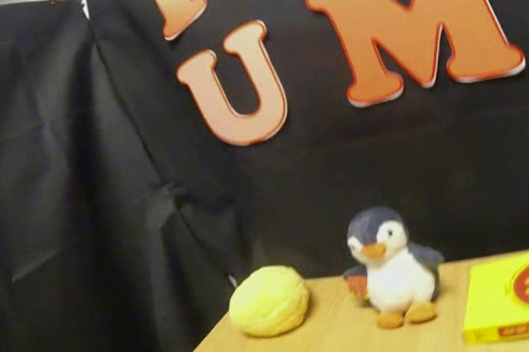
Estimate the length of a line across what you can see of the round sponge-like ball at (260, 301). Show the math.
Actual size ≈ 15.1 cm
Edge pixels: (230, 301), (308, 301)
Size in the image = 308 - 230 = 78 px
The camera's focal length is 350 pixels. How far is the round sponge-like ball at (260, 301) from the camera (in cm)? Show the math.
Depth = focal length · actual size / size in the image = 350 · 15.1 / 78 = 67.8 cm
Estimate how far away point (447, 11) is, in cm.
52.1
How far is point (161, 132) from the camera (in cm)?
101.1
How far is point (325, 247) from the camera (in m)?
0.983
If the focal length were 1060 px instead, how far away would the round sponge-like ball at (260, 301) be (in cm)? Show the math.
Depth = focal length · actual size / size in the image = 1060 · 15.1 / 78 = 205.2 cm
